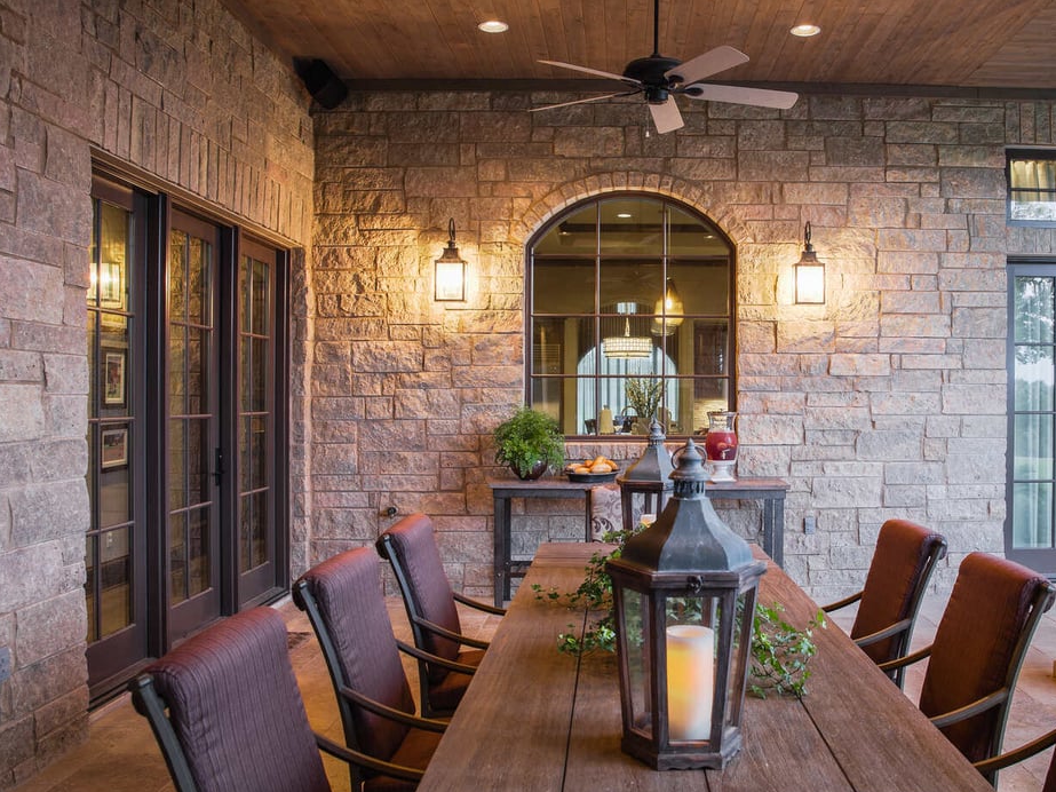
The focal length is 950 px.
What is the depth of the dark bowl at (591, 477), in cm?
518.0
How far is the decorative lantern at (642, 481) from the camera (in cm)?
237.5
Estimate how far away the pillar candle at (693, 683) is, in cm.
135.1
